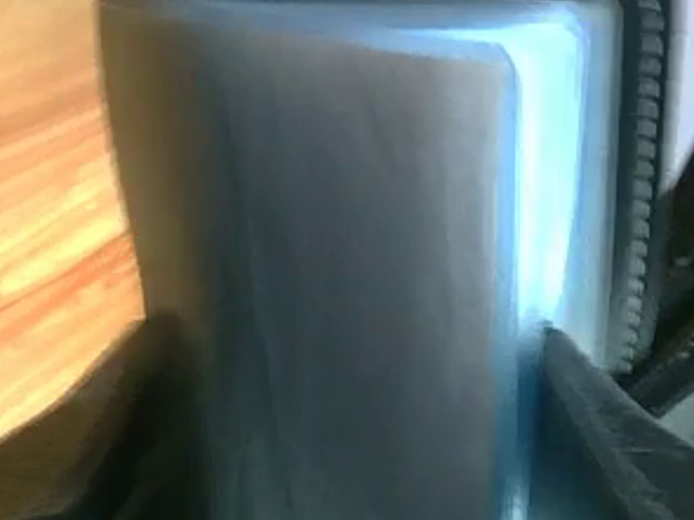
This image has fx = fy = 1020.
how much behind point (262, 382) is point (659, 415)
4.1 cm.
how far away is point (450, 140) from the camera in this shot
10.2 cm.
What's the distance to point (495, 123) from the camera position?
10.2 cm.
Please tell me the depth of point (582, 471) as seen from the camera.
9.9 cm.
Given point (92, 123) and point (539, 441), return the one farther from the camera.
Point (92, 123).
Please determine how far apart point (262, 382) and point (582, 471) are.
3.6 cm.
